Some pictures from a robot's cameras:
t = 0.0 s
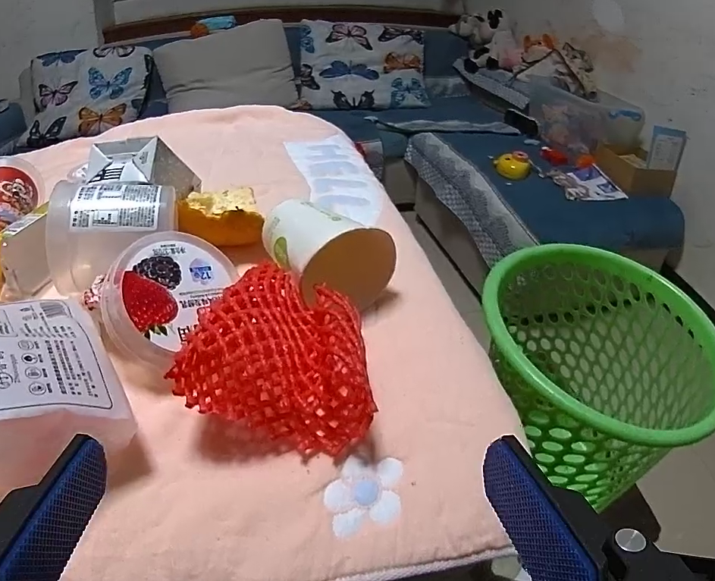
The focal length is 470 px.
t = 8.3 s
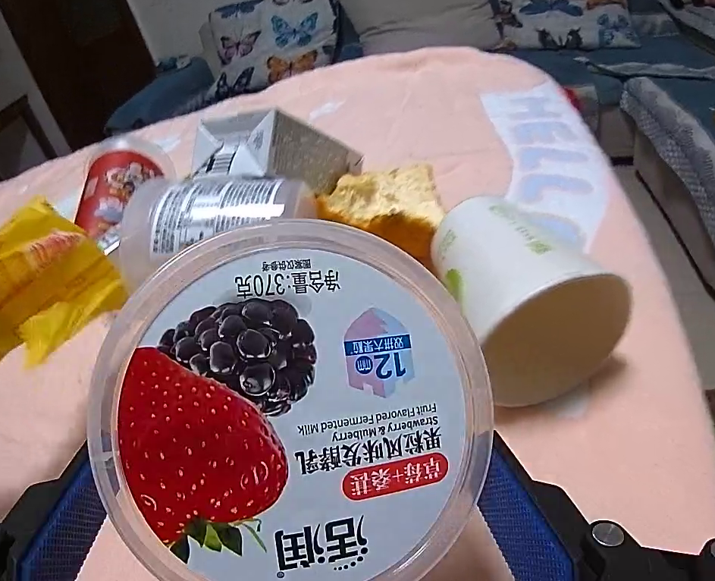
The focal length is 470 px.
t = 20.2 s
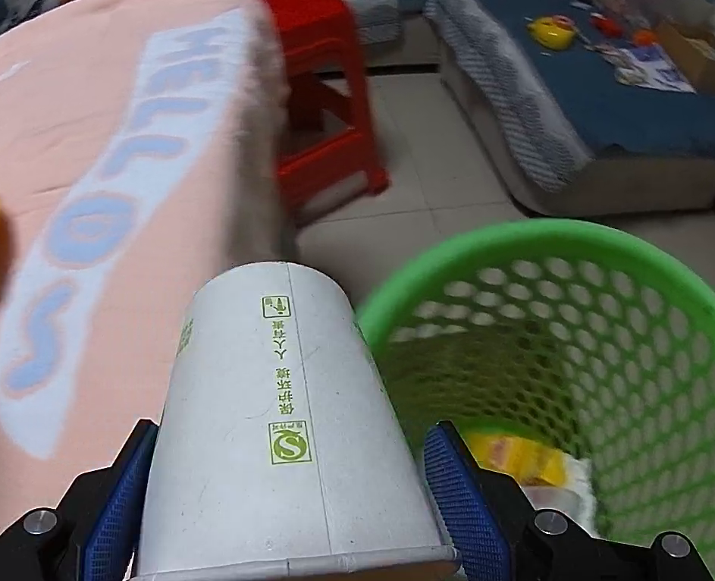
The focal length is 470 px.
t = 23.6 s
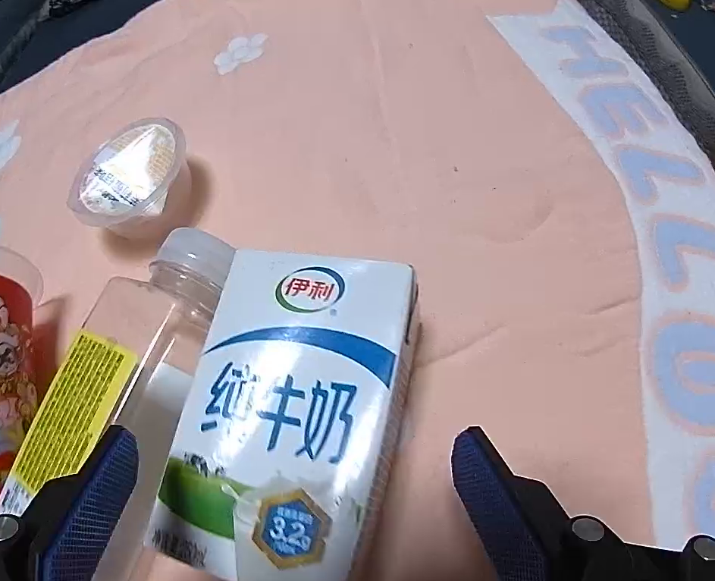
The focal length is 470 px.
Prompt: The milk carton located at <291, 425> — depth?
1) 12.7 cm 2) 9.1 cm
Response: 1

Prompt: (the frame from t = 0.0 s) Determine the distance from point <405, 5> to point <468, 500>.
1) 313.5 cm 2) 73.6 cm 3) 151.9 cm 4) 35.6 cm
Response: 1

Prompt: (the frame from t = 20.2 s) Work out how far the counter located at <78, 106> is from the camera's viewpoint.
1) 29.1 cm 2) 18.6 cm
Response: 1

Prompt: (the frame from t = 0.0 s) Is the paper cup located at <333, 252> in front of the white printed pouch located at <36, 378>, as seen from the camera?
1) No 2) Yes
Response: 1

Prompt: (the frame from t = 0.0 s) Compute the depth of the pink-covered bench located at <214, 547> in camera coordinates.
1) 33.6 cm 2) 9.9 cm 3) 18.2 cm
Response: 3

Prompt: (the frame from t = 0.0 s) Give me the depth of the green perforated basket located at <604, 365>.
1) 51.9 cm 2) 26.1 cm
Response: 1

